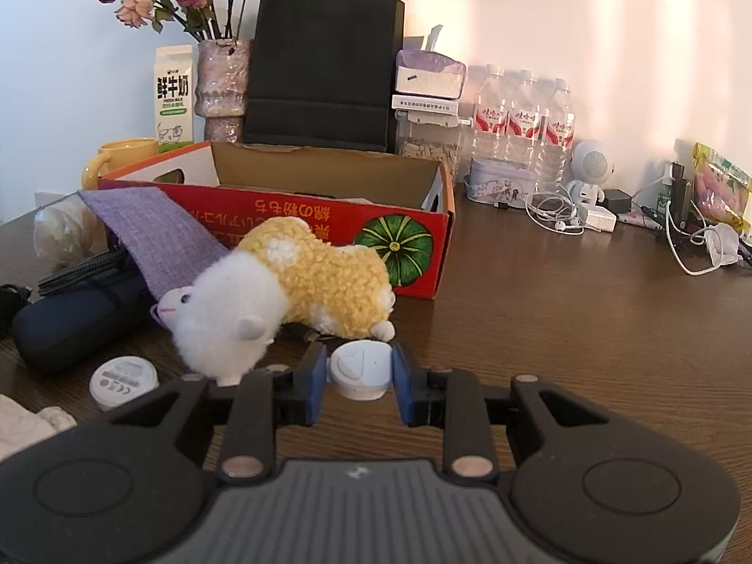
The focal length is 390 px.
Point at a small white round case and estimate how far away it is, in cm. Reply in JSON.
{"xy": [362, 367], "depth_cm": 12.6}
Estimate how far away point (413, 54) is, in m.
0.529
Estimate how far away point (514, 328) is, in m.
0.278
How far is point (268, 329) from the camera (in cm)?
20.0
